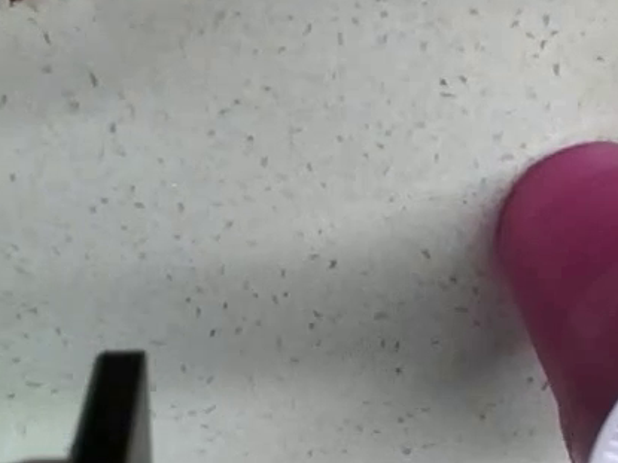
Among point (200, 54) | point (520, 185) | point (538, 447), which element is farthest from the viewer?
point (538, 447)

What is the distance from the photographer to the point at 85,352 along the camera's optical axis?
1.135 feet

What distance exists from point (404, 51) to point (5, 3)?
112 mm

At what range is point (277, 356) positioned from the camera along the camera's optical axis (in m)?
0.358

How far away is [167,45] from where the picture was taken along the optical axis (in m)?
0.304

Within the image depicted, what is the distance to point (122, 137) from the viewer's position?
315 millimetres

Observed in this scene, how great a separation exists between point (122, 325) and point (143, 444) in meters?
0.200

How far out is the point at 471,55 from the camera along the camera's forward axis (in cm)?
31.9

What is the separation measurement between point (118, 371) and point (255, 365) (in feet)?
0.699

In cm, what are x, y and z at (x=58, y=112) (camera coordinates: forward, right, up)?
(30.8, -7.2, 3.4)

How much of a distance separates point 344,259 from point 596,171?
0.080 metres

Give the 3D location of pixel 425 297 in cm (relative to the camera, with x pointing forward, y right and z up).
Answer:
(35.5, 3.7, -2.1)

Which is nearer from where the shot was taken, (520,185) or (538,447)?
(520,185)

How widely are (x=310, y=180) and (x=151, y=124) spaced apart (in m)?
0.051

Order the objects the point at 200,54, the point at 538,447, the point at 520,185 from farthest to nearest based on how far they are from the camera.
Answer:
1. the point at 538,447
2. the point at 520,185
3. the point at 200,54

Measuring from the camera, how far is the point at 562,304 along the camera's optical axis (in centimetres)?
27.8

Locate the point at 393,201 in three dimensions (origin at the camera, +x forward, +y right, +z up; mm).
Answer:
(337, 26, 9)

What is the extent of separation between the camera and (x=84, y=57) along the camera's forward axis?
30.2 cm

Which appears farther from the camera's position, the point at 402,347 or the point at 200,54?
the point at 402,347

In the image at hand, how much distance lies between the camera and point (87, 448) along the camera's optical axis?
0.127 meters

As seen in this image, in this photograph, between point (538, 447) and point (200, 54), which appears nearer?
point (200, 54)

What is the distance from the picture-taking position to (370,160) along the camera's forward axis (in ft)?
1.082
